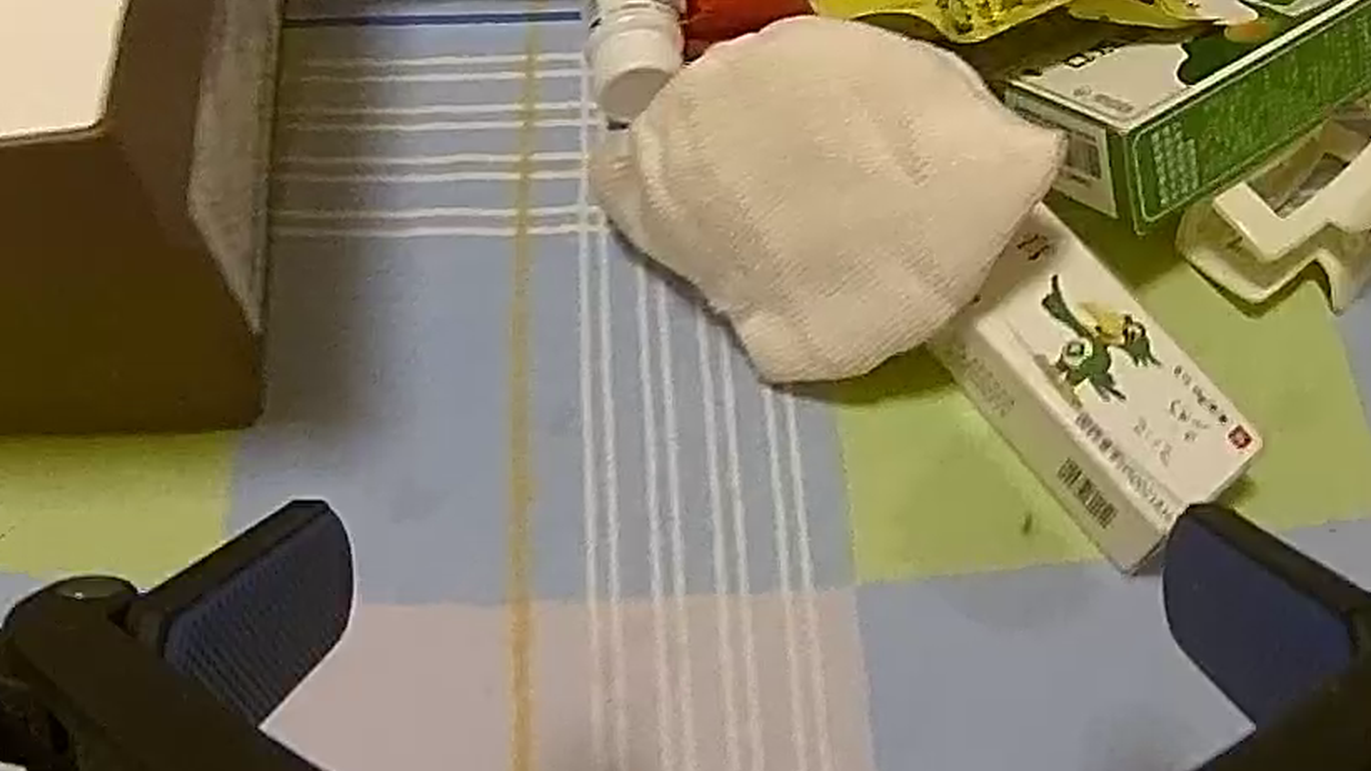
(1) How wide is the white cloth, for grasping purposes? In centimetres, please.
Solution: A grasp on the white cloth requires a jaw opening of about 7.9cm.
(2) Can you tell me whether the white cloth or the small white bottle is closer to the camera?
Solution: Out of the white cloth and the small white bottle, closest to the camera is the white cloth.
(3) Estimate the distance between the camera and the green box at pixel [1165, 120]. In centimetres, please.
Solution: The green box at pixel [1165, 120] lies at roughly 29.3cm from the camera.
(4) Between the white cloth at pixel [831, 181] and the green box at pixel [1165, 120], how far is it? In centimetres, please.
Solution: distance from the green box at pixel [1165, 120] to the white cloth at pixel [831, 181] is roughly 8.8cm
